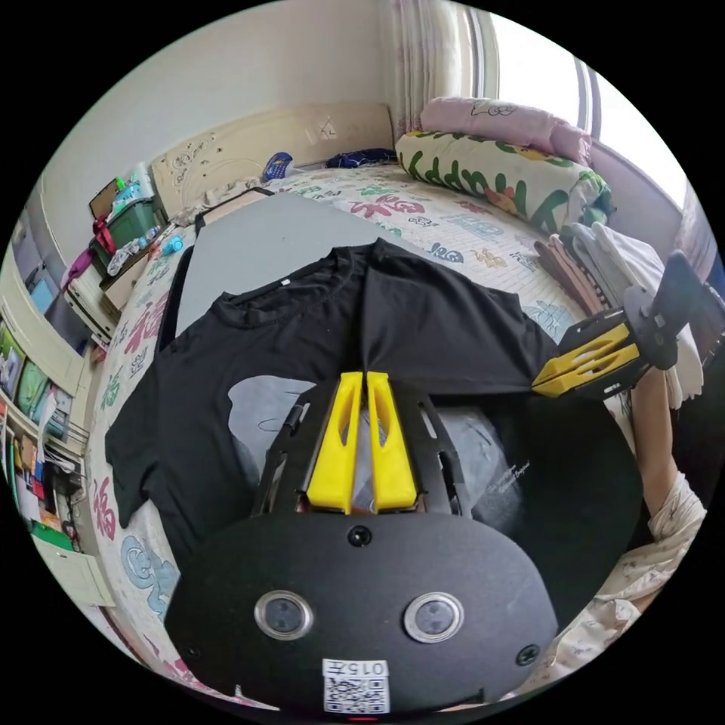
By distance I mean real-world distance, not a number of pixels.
Pixel column 306, row 383 and pixel column 240, row 195: distance?
289.7 cm

Can you tell me which is farther away, pixel column 194, row 424 or pixel column 240, row 195?
pixel column 240, row 195

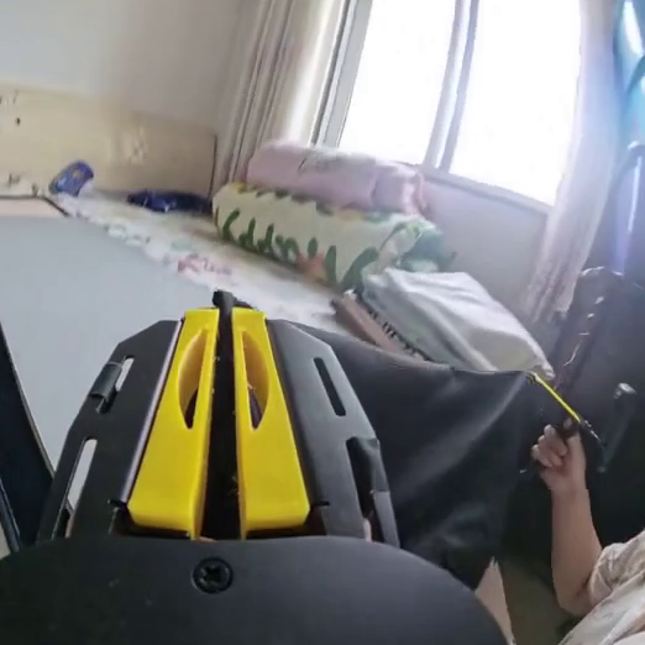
Pixel column 445, row 62 and pixel column 101, row 300: distance?
409.8 cm

Can you tell me which is farther away, pixel column 290, row 263 or pixel column 101, row 300?
pixel column 290, row 263

